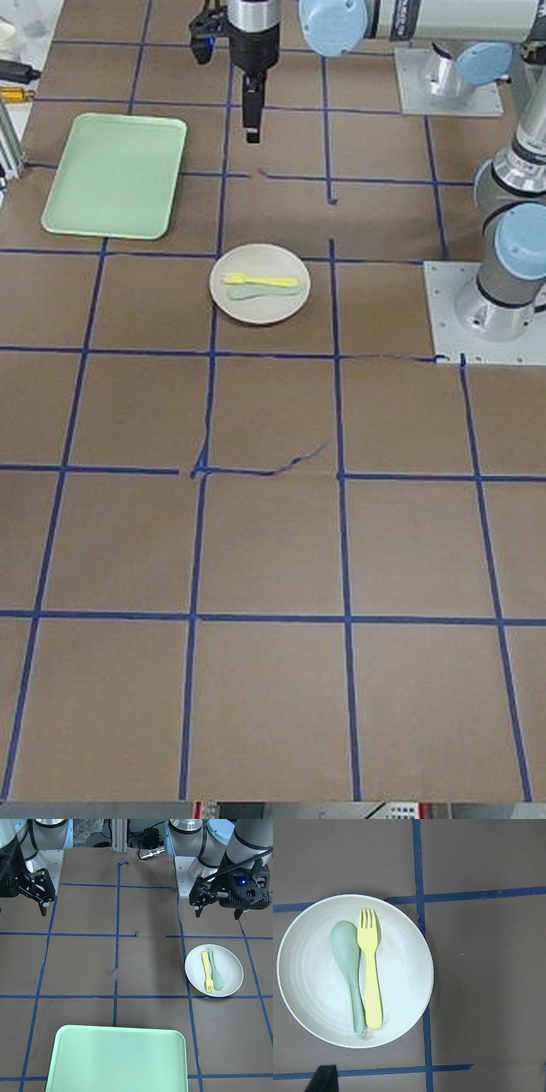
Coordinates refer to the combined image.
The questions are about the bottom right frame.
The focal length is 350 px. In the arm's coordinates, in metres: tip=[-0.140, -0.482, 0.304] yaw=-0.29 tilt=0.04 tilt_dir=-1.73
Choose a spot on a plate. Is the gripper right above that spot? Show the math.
Plate: at (314, 977)
Where the gripper would land: (428, 967)
Error right in the picture ≈ -0.152 m
Error up in the picture ≈ -0.015 m
Picture right, in the arm's axes = (cos(yaw), sin(yaw)) = (cos(-0.29), sin(-0.29)) = (0.958, -0.286)
Picture up, in the arm's axes = (-sin(yaw), cos(yaw)) = (0.286, 0.958)
Move = error right × picture right + error up × picture up = -0.152 × (0.958, -0.286) + (-0.015) × (0.286, 0.958) = (-0.150, 0.029) m
Target = tip + move = (-0.140, -0.482) + (-0.150, 0.029) = (-0.290, -0.453) m
Distance to move = √((-0.150)² + 0.029²) = 0.153 m
Lined up (within 0.02 m)? 0.153 ≥ 0.02, so no
